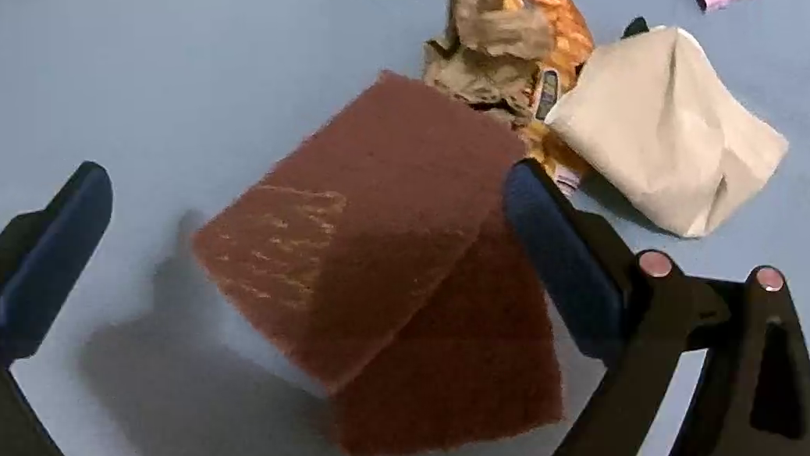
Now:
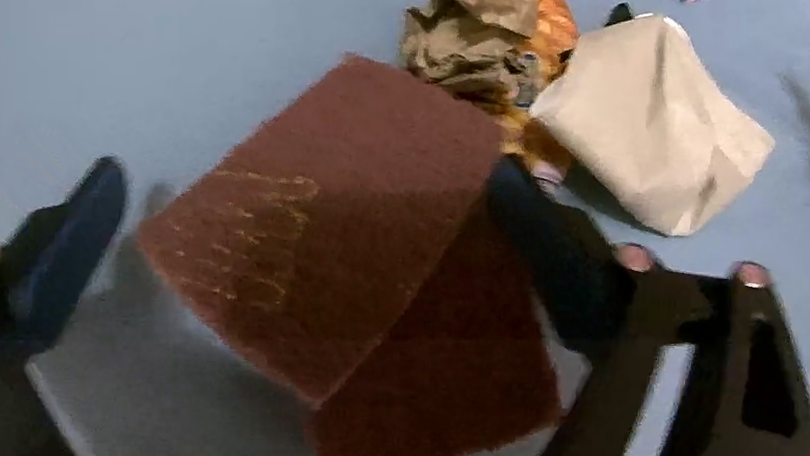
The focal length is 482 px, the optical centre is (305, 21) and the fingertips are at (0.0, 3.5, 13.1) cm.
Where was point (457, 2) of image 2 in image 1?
[461, 43]
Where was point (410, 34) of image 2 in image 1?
[431, 62]
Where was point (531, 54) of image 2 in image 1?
[551, 70]
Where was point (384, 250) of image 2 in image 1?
[402, 256]
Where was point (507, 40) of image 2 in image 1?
[518, 66]
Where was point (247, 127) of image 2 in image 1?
[289, 145]
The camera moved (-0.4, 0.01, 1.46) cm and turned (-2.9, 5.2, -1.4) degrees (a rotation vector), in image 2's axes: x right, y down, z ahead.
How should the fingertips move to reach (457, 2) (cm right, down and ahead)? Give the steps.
In image 1: (461, 43)
Lens distortion: too large to triangulate
Depth by eye ≈ 15.0 cm
Right of the camera ≈ 4.9 cm
Down from the camera ≈ -0.6 cm
Offset = (right, down, depth) - fingertips = (4.9, -0.6, 15.0) - (0.0, 3.5, 13.1) = (4.9, -4.1, 1.9) cm
If I closed now, would that point be between the fingertips? no
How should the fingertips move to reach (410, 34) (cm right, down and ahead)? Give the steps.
In image 1: (431, 62)
Lens distortion: too large to triangulate
Depth by eye ≈ 15.6 cm
Right of the camera = (x - centre x) · depth / focal length = (410 - 305) · 15.6 / 482 = 3.4 cm
Down from the camera = (y - centre y) · depth / focal length = (34 - 21) · 15.6 / 482 = 0.4 cm
Offset = (right, down, depth) - fingertips = (3.4, 0.4, 15.6) - (0.0, 3.5, 13.1) = (3.4, -3.1, 2.5) cm
If I closed now, would that point be between the fingertips? no
